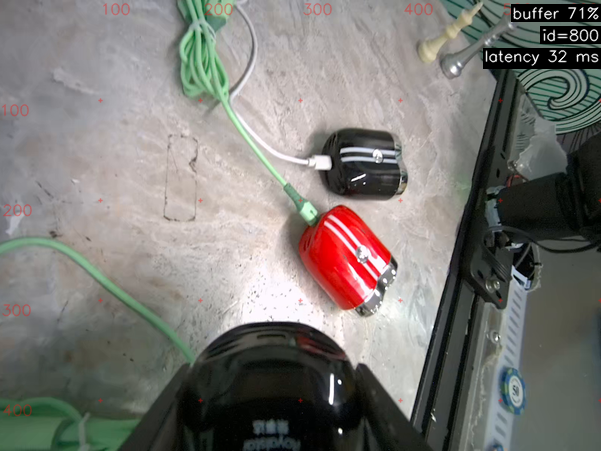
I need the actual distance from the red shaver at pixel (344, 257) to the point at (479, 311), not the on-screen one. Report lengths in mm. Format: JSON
{"estimate_mm": 201}
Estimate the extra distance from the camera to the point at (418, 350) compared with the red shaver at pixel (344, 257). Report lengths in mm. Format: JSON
{"estimate_mm": 59}
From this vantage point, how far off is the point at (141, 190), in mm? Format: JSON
{"estimate_mm": 141}
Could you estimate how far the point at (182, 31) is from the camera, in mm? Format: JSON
{"estimate_mm": 176}
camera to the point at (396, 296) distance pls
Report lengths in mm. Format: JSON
{"estimate_mm": 229}
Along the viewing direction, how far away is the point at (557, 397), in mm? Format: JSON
{"estimate_mm": 324}
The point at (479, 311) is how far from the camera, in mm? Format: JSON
{"estimate_mm": 281}
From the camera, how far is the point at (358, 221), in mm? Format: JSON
{"estimate_mm": 182}
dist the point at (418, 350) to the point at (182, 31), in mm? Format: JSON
{"estimate_mm": 302}
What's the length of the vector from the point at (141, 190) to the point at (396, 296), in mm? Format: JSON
{"estimate_mm": 212}
